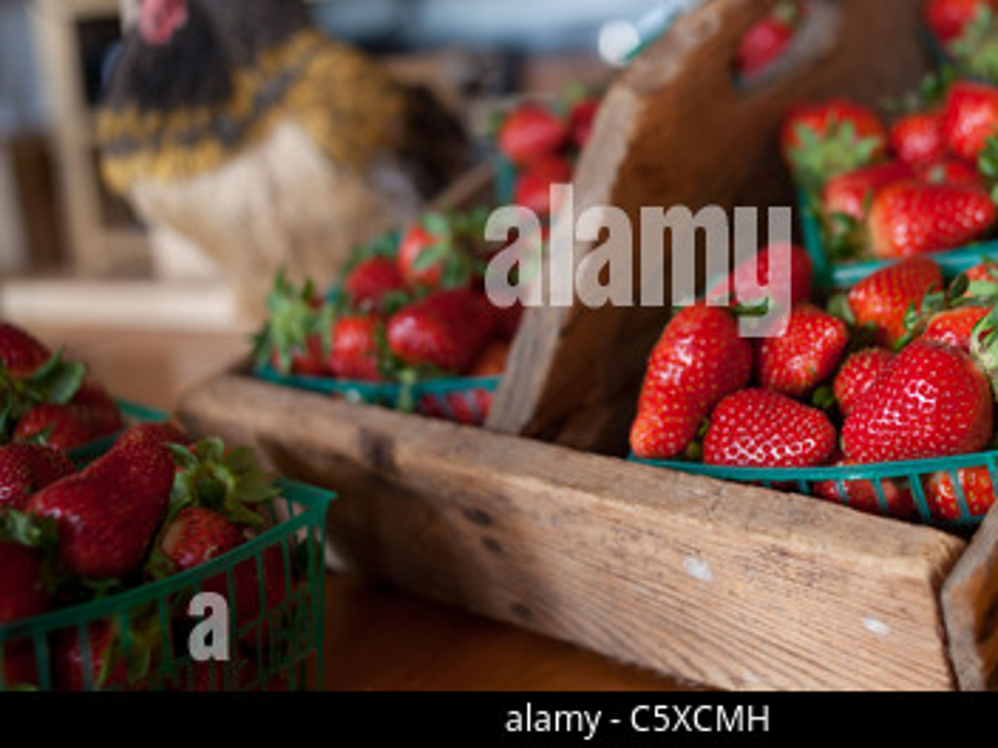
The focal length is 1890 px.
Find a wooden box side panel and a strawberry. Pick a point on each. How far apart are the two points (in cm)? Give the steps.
Wooden box side panel: pixel (610, 545), depth ≈ 50.2 cm
Strawberry: pixel (948, 395), depth ≈ 47.1 cm
Offset in the image plane ≈ 9.4 cm
Depth offset = 50.2 - 47.1 = 3.1 cm
Total distance = √(offset in the image plane² + depth offset²) = √(9.4² + 3.1²) = 9.9 cm
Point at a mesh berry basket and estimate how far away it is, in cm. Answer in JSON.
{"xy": [900, 477], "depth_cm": 48.4}
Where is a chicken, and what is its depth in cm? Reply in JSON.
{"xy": [259, 111], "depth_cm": 85.4}
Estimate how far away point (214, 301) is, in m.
1.00
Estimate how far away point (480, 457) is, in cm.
52.9
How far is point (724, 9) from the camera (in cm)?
61.6
